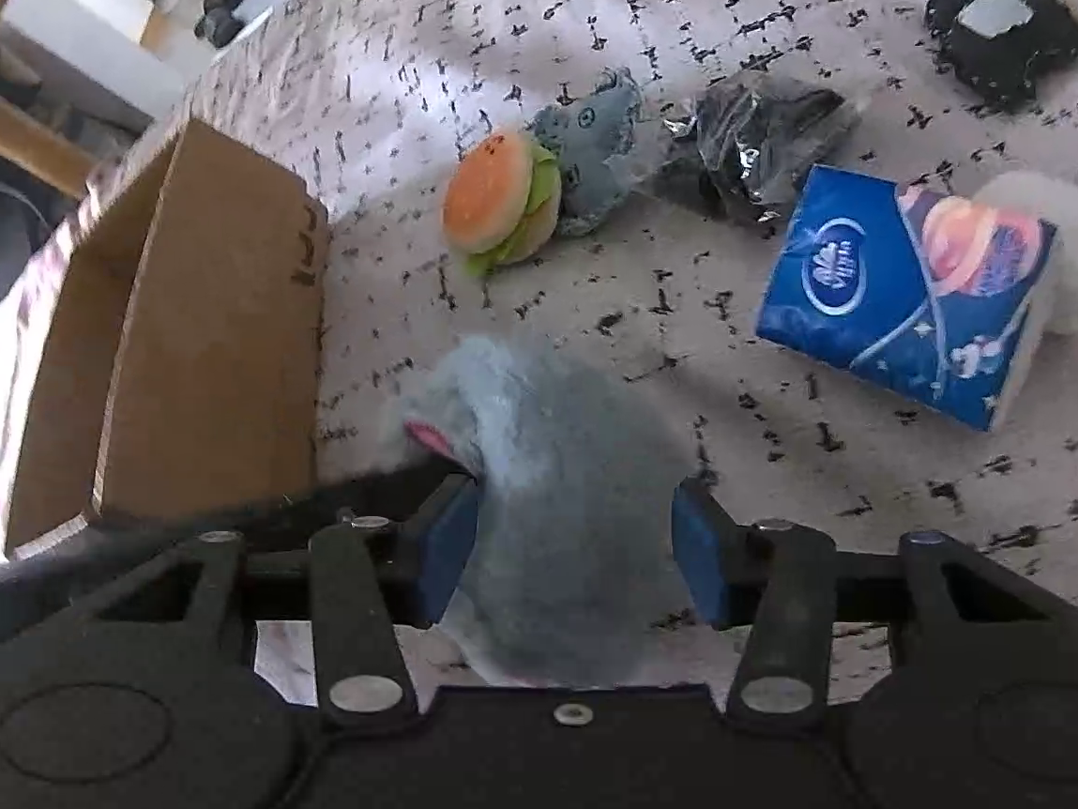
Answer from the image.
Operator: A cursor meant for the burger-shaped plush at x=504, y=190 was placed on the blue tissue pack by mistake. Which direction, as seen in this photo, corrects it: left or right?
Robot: left
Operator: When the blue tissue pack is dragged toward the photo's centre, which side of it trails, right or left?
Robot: right
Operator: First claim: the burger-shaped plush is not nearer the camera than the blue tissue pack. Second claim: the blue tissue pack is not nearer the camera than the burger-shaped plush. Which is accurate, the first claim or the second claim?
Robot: the first claim
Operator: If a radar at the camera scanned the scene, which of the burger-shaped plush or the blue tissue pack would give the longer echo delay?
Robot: the burger-shaped plush
